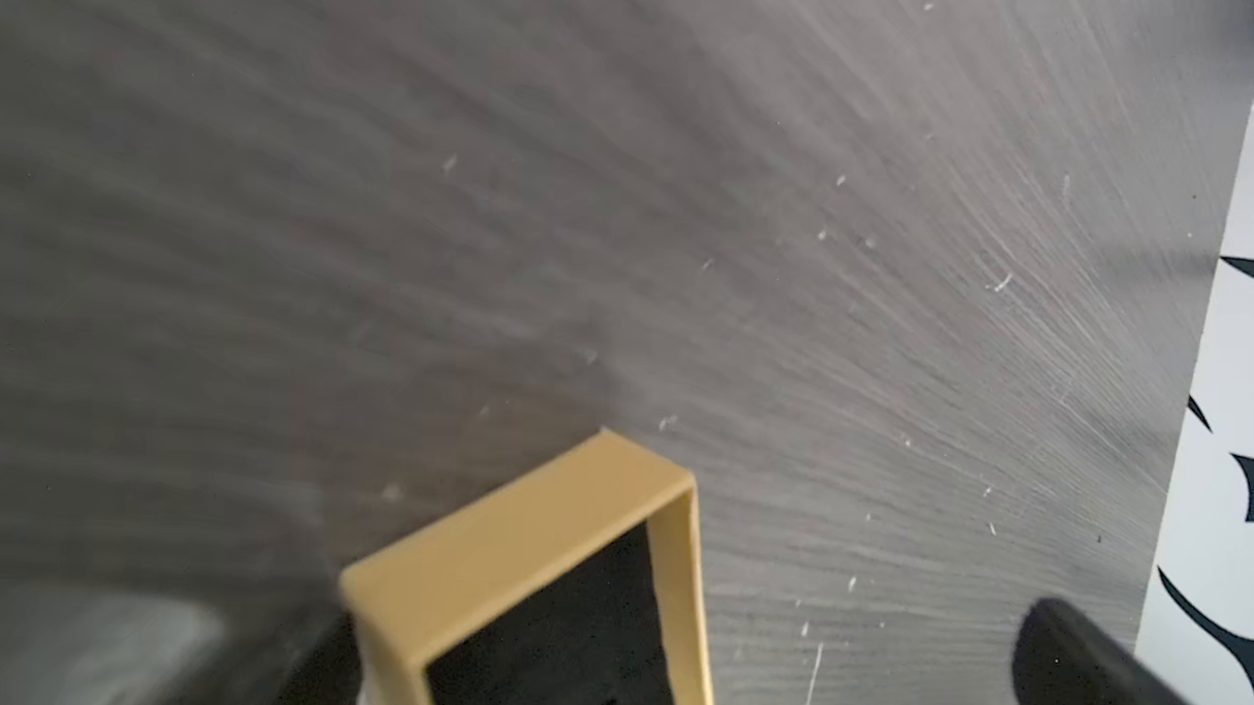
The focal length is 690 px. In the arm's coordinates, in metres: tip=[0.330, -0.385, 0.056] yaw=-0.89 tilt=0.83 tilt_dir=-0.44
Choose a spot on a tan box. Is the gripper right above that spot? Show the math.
Tan box: pixel (430, 590)
Where the gripper would land: (594, 586)
Offset right in the picture ~ -0.023 m
Offset up in the picture ~ 0.007 m
Picture right, in the arm's axes = (cos(yaw), sin(yaw)) = (cos(-0.89), sin(-0.89)) = (0.629, -0.777)
Picture up, in the arm's axes = (-sin(yaw), cos(yaw)) = (0.777, 0.629)
Move = offset right * picture right + offset up * picture up = -0.023 * (0.629, -0.777) + 0.007 * (0.777, 0.629) = (-0.009, 0.022) m
Goal = tip + move = (0.330, -0.385) + (-0.009, 0.022) = (0.321, -0.363) m
Distance to move = sqrt((-0.009)**2 + 0.022**2) = 0.024 m
Lined up (within 0.02 m)? 0.024 >= 0.02, so no
